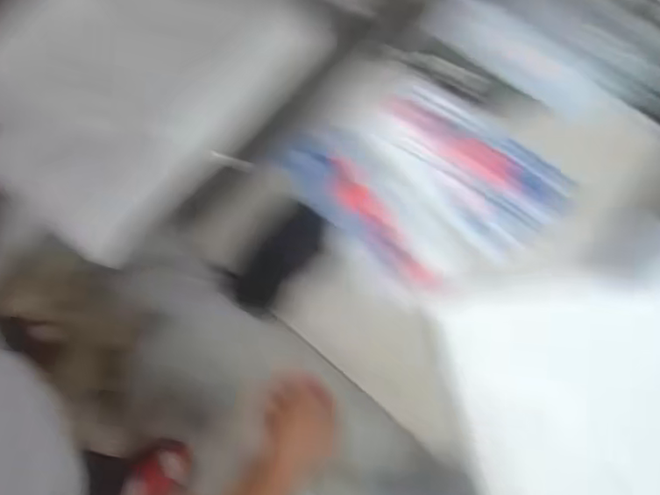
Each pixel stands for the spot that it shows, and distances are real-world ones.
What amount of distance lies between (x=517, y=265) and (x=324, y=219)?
9.67 inches

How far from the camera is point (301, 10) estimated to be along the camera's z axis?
2.332 feet

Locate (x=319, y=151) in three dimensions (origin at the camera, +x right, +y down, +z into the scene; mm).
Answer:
(-15, -126, 790)

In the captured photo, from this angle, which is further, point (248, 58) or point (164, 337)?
point (164, 337)

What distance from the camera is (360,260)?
763mm

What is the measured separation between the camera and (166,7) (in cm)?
69.8

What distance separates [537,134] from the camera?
86.7cm

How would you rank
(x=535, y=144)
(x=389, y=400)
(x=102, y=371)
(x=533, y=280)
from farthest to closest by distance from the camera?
(x=102, y=371), (x=535, y=144), (x=533, y=280), (x=389, y=400)

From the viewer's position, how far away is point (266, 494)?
48.7 cm

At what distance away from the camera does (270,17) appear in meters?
0.709

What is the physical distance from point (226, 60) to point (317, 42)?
4.41 inches

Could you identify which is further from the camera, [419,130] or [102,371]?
[102,371]

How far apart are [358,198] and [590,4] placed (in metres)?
0.418

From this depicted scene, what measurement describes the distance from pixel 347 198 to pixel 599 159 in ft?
1.140

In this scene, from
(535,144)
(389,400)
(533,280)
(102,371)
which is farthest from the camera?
(102,371)

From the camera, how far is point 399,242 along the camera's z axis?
78.1cm

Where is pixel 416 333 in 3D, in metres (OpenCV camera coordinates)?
(0.102, 0.103, 0.745)

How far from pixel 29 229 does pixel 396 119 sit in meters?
0.485

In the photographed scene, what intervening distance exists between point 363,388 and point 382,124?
0.346m

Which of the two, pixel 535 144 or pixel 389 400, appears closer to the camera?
pixel 389 400

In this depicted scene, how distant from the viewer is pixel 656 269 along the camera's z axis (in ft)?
2.540

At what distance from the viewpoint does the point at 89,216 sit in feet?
2.032

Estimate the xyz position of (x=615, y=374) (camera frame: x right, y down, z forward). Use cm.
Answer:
(33.1, 14.9, 75.9)
